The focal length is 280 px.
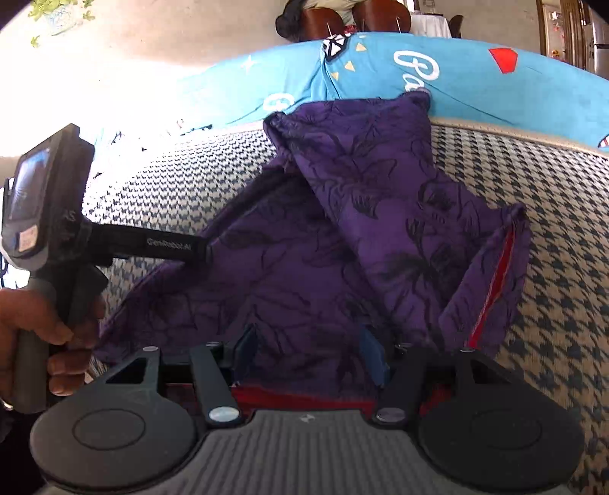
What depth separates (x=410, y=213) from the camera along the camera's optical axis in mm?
193

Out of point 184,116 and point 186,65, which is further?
point 186,65

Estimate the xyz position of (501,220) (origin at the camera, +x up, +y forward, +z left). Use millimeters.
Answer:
(41, 218, -182)

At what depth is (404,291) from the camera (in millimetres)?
153

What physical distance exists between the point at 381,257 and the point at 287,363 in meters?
0.088

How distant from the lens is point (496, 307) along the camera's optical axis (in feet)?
0.515

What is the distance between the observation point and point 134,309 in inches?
8.62

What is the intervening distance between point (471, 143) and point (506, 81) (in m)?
0.185

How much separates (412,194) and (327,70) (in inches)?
15.51

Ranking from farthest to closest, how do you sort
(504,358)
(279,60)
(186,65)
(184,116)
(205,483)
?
(186,65), (184,116), (279,60), (504,358), (205,483)

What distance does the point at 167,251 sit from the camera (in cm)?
18.1

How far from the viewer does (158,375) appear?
0.227 ft

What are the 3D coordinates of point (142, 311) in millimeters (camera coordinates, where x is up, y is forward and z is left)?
(-42, 217, 145)

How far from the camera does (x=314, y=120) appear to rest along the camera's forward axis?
1.226 feet

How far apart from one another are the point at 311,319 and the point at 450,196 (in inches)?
6.40

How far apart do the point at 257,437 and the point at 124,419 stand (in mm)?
31

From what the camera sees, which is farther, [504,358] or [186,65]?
[186,65]

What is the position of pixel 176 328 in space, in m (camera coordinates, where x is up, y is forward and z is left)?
(-0.050, 0.199, 0.101)

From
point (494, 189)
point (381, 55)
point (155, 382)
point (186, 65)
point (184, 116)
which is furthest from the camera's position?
point (186, 65)

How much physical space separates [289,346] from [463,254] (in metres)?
0.134

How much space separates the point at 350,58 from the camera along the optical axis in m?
0.430

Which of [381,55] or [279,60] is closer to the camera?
[381,55]

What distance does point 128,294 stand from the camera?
9.17 inches
